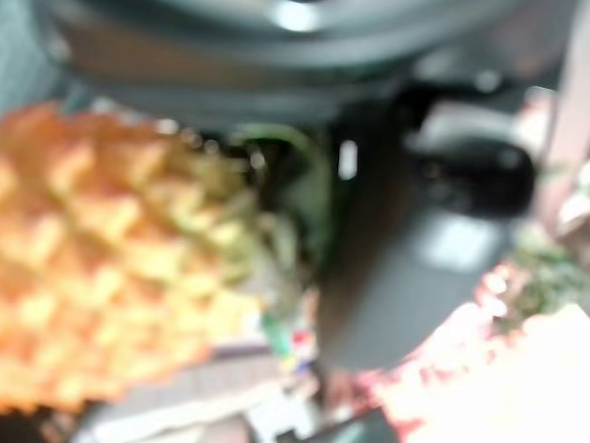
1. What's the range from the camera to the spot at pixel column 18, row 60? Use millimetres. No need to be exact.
Approx. 214 mm.
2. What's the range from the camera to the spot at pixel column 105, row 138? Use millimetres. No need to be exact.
Approx. 68 mm.
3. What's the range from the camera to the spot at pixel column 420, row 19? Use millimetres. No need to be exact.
Approx. 43 mm.
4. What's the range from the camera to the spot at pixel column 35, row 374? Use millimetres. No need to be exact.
Approx. 89 mm.
